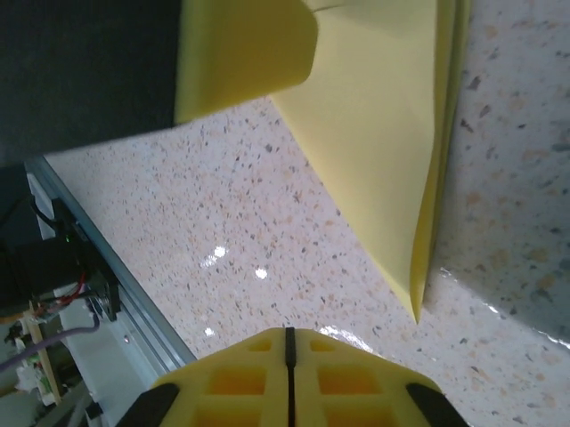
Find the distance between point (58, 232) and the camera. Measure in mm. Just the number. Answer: 463
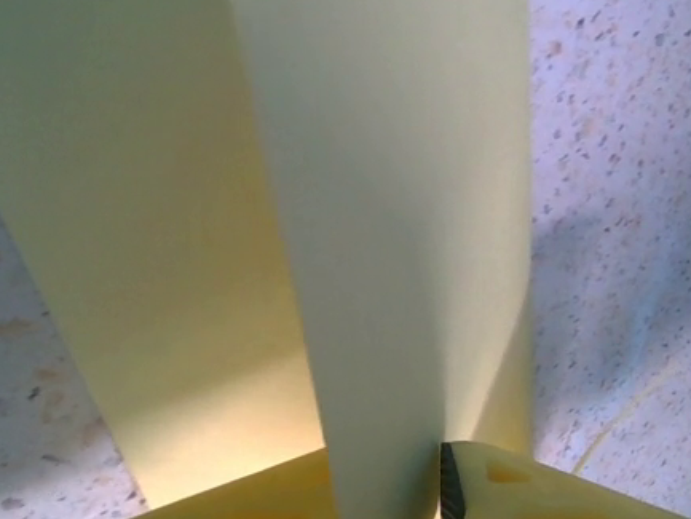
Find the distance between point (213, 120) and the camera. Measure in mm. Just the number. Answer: 86
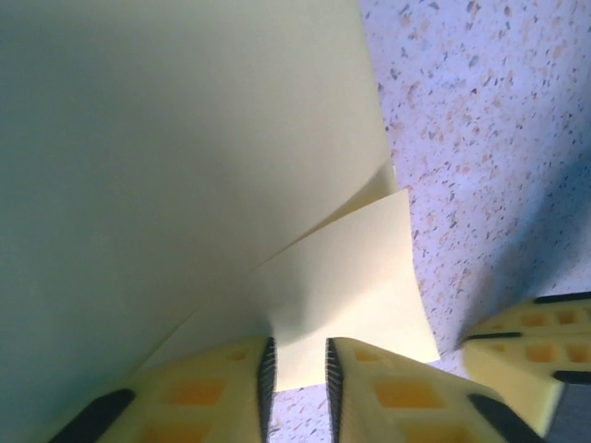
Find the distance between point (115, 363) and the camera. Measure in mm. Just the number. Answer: 71
